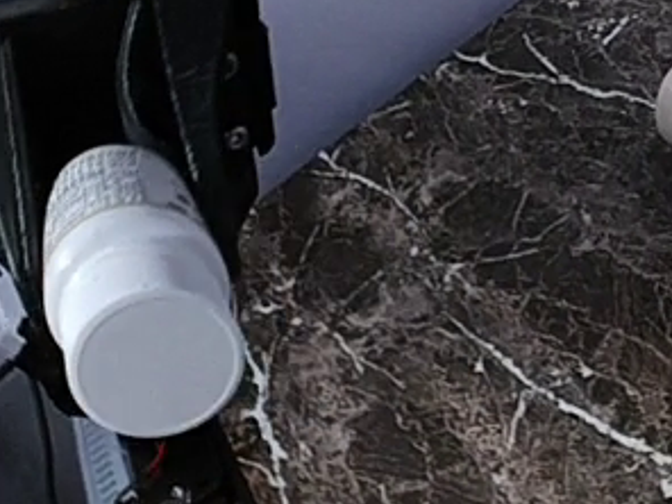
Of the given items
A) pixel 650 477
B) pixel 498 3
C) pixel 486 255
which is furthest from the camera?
pixel 498 3

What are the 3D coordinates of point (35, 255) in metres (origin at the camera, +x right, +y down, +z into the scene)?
(-0.058, 0.002, 0.142)

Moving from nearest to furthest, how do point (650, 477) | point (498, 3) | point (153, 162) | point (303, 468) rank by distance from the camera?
point (153, 162)
point (650, 477)
point (303, 468)
point (498, 3)

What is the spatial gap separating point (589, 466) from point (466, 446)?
7.8 centimetres

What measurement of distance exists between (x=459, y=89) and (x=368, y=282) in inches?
8.35

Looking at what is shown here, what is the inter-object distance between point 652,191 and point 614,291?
0.274ft

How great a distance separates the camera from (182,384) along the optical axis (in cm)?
12.0

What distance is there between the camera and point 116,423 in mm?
119

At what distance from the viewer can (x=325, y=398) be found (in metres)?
0.534

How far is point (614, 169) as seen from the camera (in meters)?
0.530

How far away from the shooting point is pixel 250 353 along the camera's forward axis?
1.971ft

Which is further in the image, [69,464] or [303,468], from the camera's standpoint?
[69,464]

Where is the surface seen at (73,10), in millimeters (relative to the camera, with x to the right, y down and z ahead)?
(-67, -59, 181)

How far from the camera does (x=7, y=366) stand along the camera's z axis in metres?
0.758

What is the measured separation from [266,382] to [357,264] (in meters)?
0.116

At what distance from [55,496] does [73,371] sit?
21.88 inches

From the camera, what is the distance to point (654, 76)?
0.566m

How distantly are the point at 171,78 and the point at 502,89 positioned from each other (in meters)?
0.526

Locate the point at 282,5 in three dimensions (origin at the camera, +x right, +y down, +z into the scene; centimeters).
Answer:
(-5.1, -22.4, 68.8)

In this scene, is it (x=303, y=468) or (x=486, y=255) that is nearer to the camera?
(x=303, y=468)

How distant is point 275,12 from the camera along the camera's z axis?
0.690 meters

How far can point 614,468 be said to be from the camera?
398 millimetres

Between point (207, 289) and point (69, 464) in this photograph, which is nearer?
point (207, 289)
